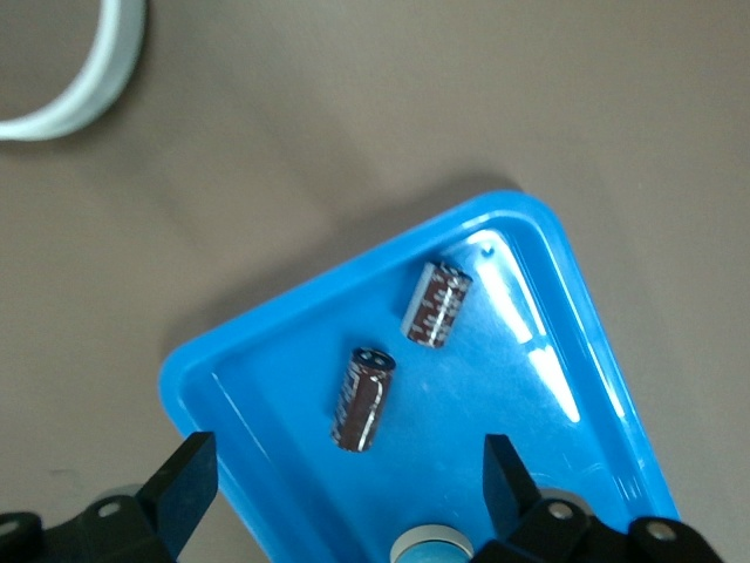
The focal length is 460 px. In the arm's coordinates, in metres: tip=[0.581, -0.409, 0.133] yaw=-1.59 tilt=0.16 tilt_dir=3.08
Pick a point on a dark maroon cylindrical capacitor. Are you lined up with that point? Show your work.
Dark maroon cylindrical capacitor: at (370, 368)
Where the gripper would land: (363, 331)
Error right in the image ≈ 0.005 m
Error up in the image ≈ -0.014 m
Image right, in the arm's axes = (cos(yaw), sin(yaw)) = (cos(-1.59), sin(-1.59)) = (-0.019, -1.000)
Image up, in the arm's axes = (-sin(yaw), cos(yaw)) = (1.000, -0.019)
Move = error right × image right + error up × image up = 0.005 × (-0.019, -1.000) + (-0.014) × (1.000, -0.019) = (-0.014, -0.005) m
Goal = tip + move = (0.581, -0.409) + (-0.014, -0.005) = (0.567, -0.414) m
Length of the move = √((-0.014)² + (-0.005)²) = 0.015 m
Lined up (within 0.02 m)? 0.015 < 0.02, so yes
